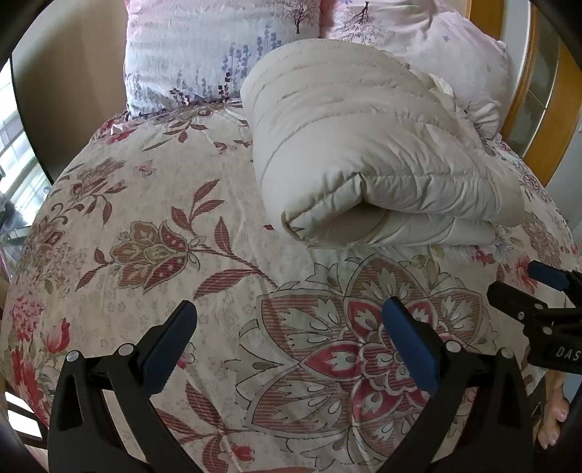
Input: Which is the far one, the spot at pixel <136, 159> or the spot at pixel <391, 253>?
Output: spot at pixel <136, 159>
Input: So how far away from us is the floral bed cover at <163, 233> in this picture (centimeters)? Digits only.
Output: 17.1
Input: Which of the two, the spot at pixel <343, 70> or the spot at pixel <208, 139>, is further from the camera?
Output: spot at pixel <208, 139>
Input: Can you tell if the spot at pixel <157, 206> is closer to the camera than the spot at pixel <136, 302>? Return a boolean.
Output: False
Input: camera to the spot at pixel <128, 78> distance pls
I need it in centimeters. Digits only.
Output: 25.8
